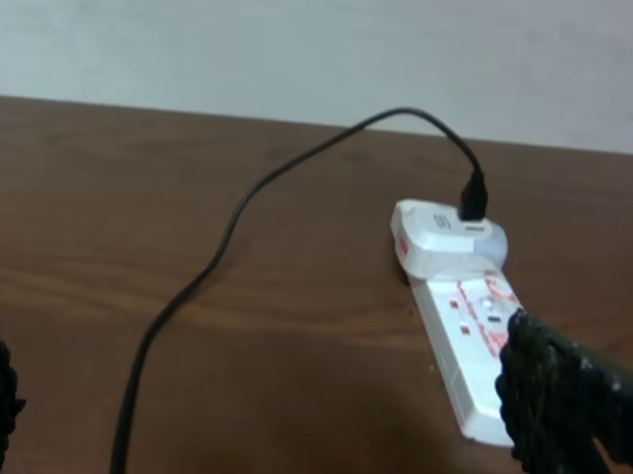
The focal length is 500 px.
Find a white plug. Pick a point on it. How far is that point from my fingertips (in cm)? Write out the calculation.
Where the fingertips would meet: at (245, 379), depth ≈ 9.5 cm
White plug: at (450, 250), depth ≈ 32.5 cm
Ahead = object depth - fingertip depth = 32.5 - 9.5 = 23.0 cm
Right of the fingertips ≈ 13.4 cm
Down from the fingertips ≈ 0.0 cm
Distance = sqrt(ahead^2 + right^2 + down^2) = sqrt(23.0^2 + 13.4^2 + 0.0^2) = 26.6 cm
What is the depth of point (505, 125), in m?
0.60
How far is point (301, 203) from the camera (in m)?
0.46
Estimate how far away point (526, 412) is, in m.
0.09
